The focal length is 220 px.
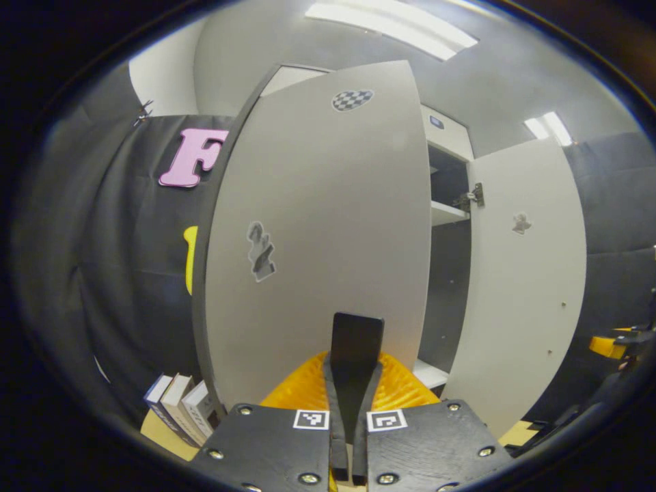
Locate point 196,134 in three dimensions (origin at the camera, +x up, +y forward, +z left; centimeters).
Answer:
(11.9, 15.5, 12.9)

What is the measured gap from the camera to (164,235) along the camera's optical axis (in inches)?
5.45

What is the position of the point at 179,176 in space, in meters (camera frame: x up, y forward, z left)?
(0.067, 0.147, 0.129)

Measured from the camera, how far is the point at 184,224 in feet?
0.48

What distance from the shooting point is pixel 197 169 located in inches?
6.27

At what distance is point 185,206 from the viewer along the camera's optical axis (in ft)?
0.48

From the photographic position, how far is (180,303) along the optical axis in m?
0.14

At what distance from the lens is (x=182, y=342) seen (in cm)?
13.4

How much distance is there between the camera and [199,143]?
15.7 cm

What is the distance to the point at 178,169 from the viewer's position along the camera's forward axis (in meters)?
0.15

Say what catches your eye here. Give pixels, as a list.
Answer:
- open cabinet (448, 225)
